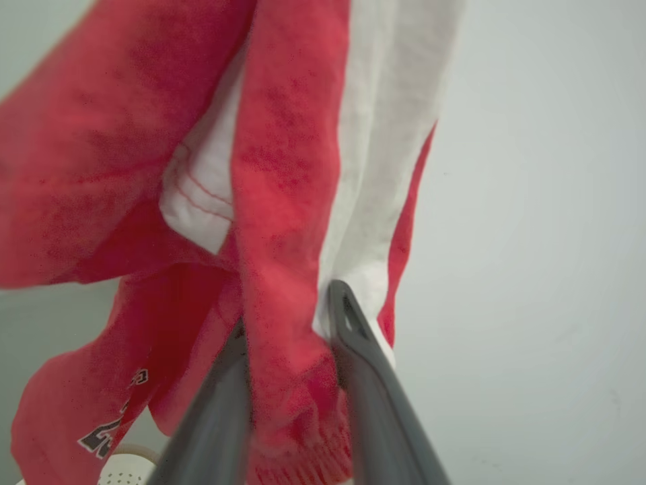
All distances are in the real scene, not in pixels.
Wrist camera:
Between pixel (477, 44) and pixel (491, 99), how far is it? 3.4in.
distance from camera to pixel (537, 196)? 19.7in.
Are the camera and pixel (540, 269) more than 44in apart? Nope.
Would pixel (543, 293) be more than 9.2in from the camera in this shot? Yep.
Where along the depth axis is pixel (636, 343), counting from the camera? 17.6in.
From the camera, how far is pixel (491, 99)? 20.5in.
Which is more close to camera, pixel (477, 44) or pixel (603, 123)? Pixel (603, 123).
Let me check the distance from pixel (540, 269) to pixel (636, 343). 6.3in.
